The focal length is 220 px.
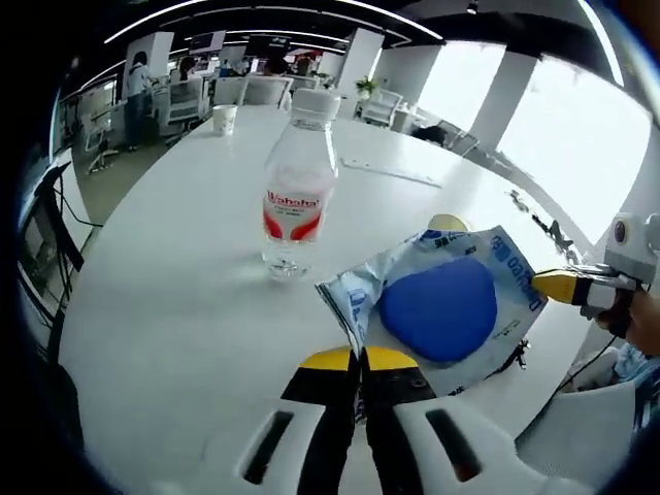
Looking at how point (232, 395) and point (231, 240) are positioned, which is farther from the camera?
point (231, 240)

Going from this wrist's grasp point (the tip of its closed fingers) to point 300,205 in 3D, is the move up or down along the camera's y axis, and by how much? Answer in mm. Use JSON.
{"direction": "up", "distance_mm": 85}

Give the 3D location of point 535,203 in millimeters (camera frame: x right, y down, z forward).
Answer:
(1465, -404, 1234)

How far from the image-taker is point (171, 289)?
167mm

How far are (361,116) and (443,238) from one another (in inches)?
123.08

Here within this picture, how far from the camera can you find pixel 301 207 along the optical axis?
0.150 meters

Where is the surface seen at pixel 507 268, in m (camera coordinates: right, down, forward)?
(0.150, 0.013, 0.170)

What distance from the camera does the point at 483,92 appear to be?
2072 mm

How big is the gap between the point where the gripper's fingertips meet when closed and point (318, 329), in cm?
7.7

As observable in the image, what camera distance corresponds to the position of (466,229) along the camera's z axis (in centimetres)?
28.4

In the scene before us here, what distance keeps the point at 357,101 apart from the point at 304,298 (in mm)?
3152

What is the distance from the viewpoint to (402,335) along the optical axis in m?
0.142

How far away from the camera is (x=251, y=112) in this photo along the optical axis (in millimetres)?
679

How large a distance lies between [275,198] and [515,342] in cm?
23.6

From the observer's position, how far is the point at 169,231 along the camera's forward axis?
0.692 ft

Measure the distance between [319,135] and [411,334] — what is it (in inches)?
5.89

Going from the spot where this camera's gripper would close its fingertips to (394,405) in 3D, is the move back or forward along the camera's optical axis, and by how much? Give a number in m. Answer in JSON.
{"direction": "back", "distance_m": 0.067}

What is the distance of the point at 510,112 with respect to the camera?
5.726ft

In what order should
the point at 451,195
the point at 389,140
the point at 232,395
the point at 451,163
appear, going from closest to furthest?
1. the point at 232,395
2. the point at 451,195
3. the point at 389,140
4. the point at 451,163

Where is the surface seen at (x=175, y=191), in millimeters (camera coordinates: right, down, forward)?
(-288, -105, 263)

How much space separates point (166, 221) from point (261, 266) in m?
0.168

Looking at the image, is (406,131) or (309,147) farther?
(406,131)

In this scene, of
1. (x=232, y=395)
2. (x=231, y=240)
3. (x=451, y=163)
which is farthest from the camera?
(x=451, y=163)

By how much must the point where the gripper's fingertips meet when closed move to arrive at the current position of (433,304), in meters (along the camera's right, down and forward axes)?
(0.067, -0.011, 0.035)

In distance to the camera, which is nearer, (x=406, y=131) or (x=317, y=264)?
(x=317, y=264)

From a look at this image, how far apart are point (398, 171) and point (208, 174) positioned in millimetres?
447

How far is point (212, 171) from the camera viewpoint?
1.066 feet
